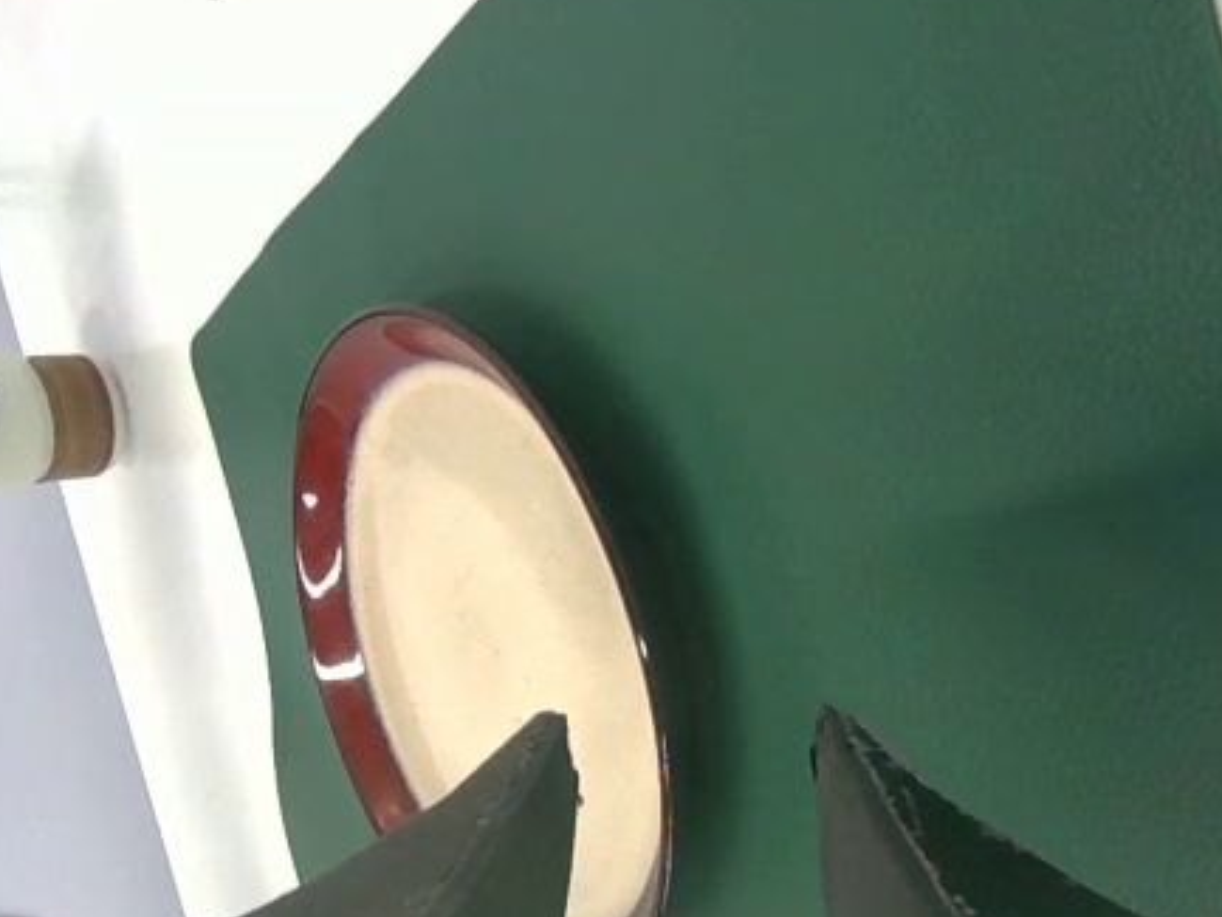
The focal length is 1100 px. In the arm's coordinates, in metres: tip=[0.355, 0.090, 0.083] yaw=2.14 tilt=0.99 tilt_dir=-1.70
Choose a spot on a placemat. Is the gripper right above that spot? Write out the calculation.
Placemat: at (856, 224)
Spot straight below the gripper: (1001, 623)
Error right in the image ≈ -0.036 m
Error up in the image ≈ 0.067 m
Image right, in the arm's axes = (cos(yaw), sin(yaw)) = (cos(2.14), sin(2.14)) = (-0.539, 0.842)
Image up, in the arm's axes = (-sin(yaw), cos(yaw)) = (-0.842, -0.539)
Move = error right · image right + error up · image up = -0.036 · (-0.539, 0.842) + 0.067 · (-0.842, -0.539) = (-0.037, -0.066) m
Goal = tip + move = (0.355, 0.090) + (-0.037, -0.066) = (0.318, 0.024) m
Length of the move = √((-0.037)² + (-0.066)²) = 0.076 m
Lined up (within 0.02 m)? 0.076 ≥ 0.02, so no
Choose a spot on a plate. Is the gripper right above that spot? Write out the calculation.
Plate: at (467, 605)
Spot straight below the gripper: (1001, 623)
Error right in the image ≈ -0.174 m
Error up in the image ≈ -0.036 m
Image right, in the arm's axes = (cos(yaw), sin(yaw)) = (cos(2.14), sin(2.14)) = (-0.539, 0.842)
Image up, in the arm's axes = (-sin(yaw), cos(yaw)) = (-0.842, -0.539)
Move = error right · image right + error up · image up = -0.174 · (-0.539, 0.842) + (-0.036) · (-0.842, -0.539) = (0.124, -0.127) m
Goal = tip + move = (0.355, 0.090) + (0.124, -0.127) = (0.479, -0.037) m
Length of the move = √(0.124² + (-0.127)²) = 0.177 m
Lined up (within 0.02 m)? 0.177 ≥ 0.02, so no
